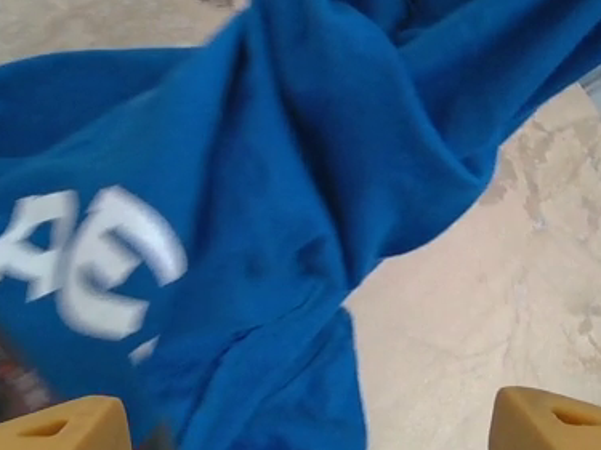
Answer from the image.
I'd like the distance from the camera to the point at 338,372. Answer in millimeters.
That's 277 mm.

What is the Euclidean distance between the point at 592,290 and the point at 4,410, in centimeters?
roughly 42.2 cm

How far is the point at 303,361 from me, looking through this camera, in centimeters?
Maybe 26.5 cm.

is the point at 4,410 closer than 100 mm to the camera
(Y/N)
N.

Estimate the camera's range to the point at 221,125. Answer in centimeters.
About 17.0 cm from the camera.

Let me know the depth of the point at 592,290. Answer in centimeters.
About 45.8 cm.

